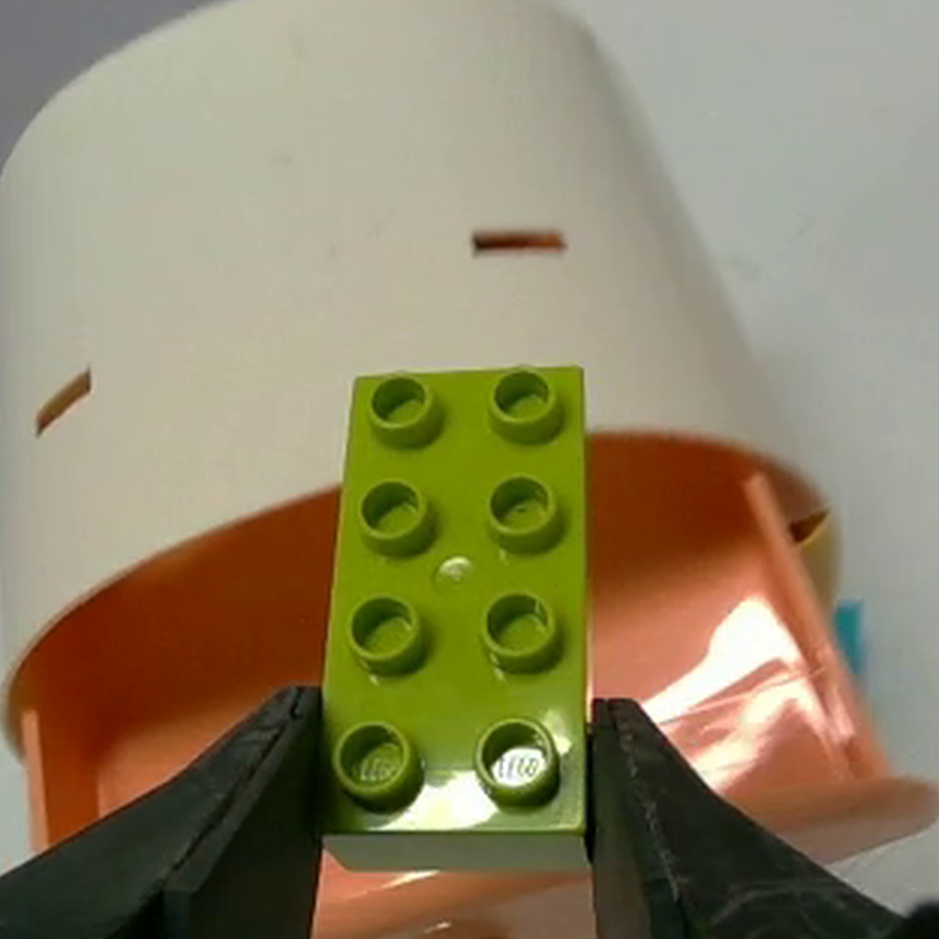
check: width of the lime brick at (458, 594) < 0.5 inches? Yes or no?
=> No.
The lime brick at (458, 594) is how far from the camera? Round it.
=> Estimated at 6 inches.
